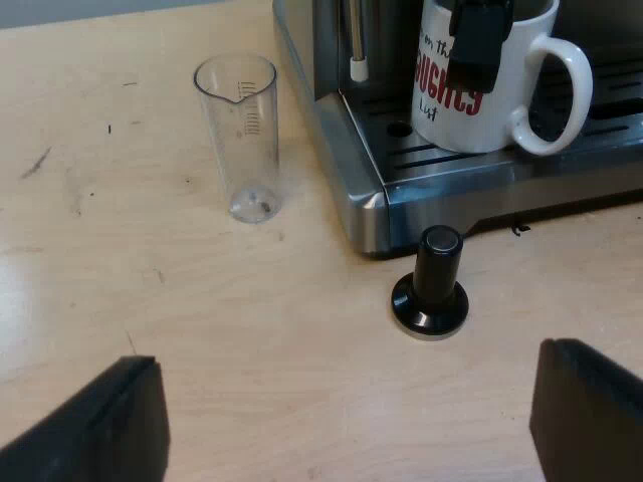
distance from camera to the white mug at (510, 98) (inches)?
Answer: 15.1 inches
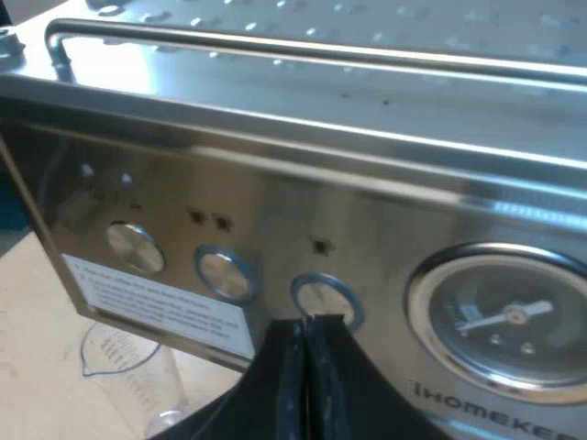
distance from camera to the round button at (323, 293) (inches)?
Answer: 5.6 inches
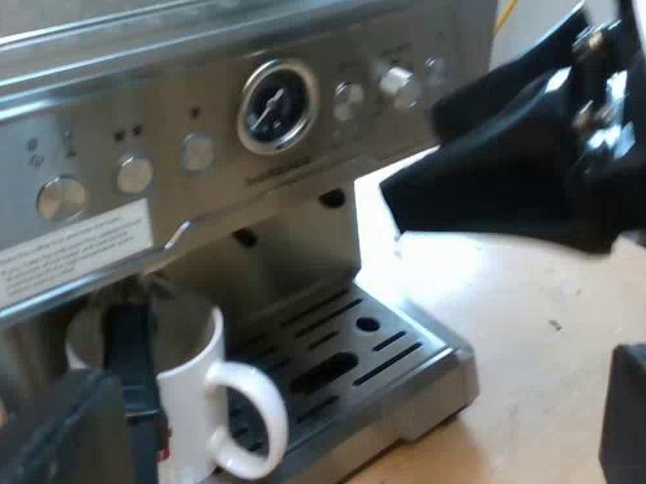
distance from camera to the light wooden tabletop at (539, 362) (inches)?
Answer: 24.5 inches
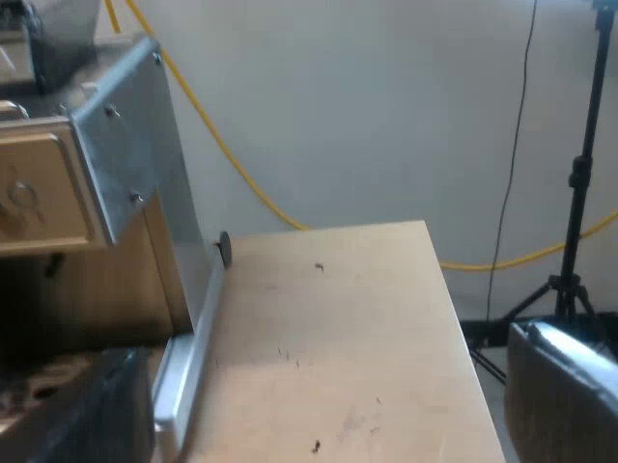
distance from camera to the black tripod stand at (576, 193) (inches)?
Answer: 42.4 inches
